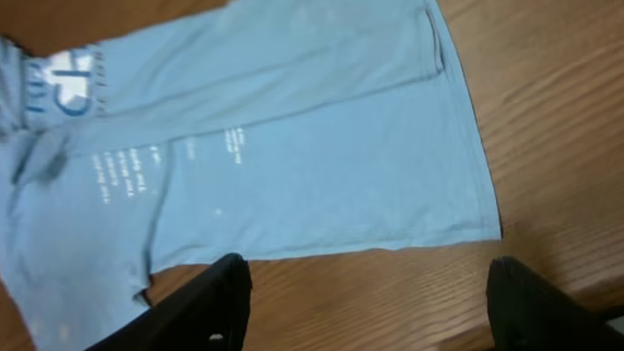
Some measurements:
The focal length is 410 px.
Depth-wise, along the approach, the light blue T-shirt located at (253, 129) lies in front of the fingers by 335 millimetres.
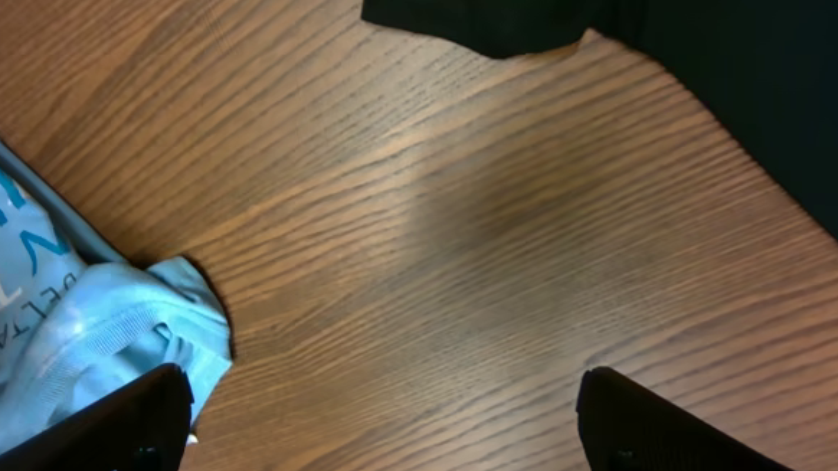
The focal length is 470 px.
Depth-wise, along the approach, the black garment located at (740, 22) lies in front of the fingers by 162 millimetres.
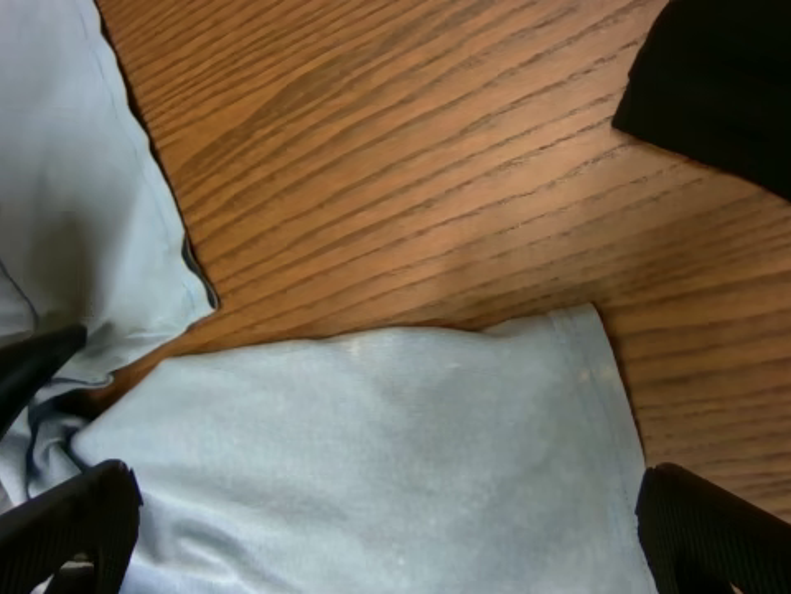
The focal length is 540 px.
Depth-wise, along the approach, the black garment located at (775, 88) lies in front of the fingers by 92 millimetres.
